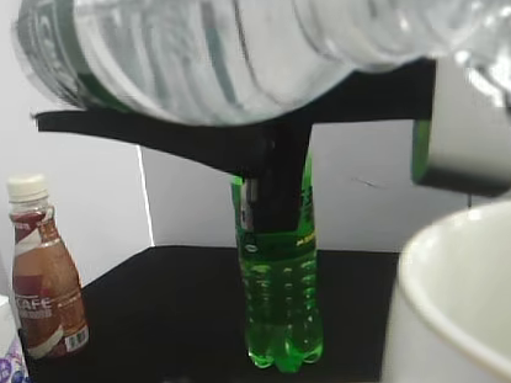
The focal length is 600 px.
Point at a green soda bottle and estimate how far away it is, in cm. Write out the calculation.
Position in the image: (285, 339)
Edge pixels: (240, 268), (315, 263)
Span in the image = √((315 − 240)² + (268 − 263)²) = 75 px
True span ≈ 5.9 cm
Distance from the camera = focal length × true span / span in the image = 600 × 5.9 / 75 = 47.2 cm
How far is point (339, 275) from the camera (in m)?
0.680
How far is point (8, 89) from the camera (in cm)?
60.3
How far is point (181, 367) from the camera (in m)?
0.513
